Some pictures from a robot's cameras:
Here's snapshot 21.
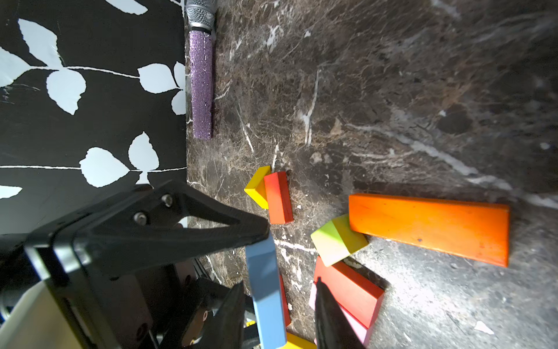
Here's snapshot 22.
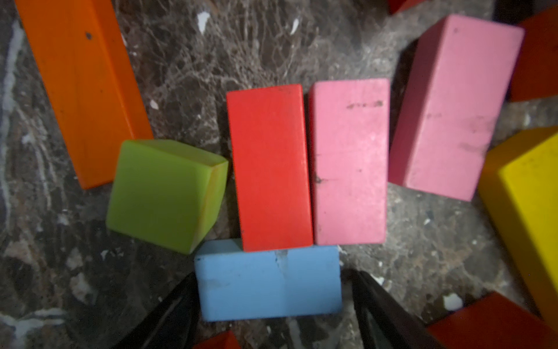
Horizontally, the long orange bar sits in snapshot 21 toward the right.
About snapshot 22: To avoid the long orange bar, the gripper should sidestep right.
